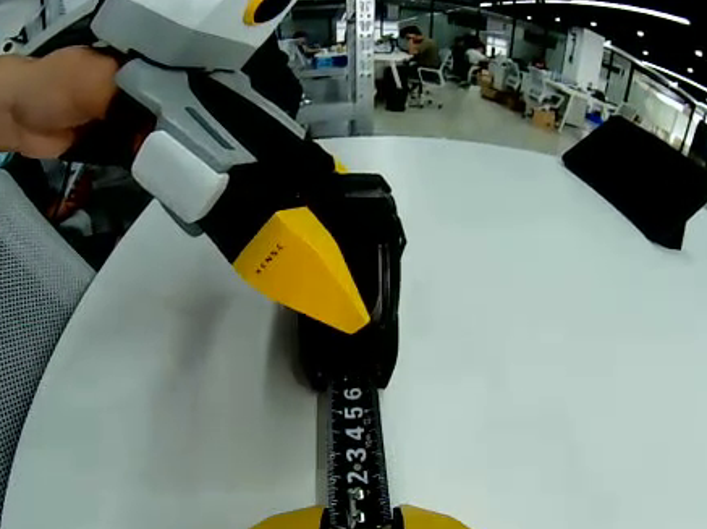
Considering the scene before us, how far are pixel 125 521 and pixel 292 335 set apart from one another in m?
0.14

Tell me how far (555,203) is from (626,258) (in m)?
0.11

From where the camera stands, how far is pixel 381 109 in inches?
149.91

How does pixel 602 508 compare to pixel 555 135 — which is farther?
pixel 555 135

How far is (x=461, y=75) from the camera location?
15.822 feet

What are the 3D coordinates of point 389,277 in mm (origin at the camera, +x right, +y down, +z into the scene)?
(16, 6, 157)

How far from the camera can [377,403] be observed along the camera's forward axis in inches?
5.62

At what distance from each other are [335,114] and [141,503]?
1103 mm

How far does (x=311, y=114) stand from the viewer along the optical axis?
1035mm

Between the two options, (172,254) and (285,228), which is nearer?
(285,228)

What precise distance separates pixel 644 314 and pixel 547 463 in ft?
0.57

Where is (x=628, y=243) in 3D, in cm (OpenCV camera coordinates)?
(30.1, -4.3, 29.2)

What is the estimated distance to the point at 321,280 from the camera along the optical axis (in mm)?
126

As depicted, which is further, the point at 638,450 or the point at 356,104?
the point at 356,104

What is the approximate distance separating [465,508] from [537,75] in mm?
4863

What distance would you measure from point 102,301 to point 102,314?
2.0 cm

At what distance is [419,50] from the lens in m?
3.85

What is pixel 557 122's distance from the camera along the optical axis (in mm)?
3535

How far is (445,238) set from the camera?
0.914 ft

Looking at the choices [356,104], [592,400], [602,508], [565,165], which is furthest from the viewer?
[356,104]

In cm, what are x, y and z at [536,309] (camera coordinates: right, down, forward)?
(12.3, 2.6, 20.7)

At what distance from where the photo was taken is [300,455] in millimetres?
136

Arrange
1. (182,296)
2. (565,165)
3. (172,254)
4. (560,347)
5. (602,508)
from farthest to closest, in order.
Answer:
1. (565,165)
2. (172,254)
3. (182,296)
4. (560,347)
5. (602,508)
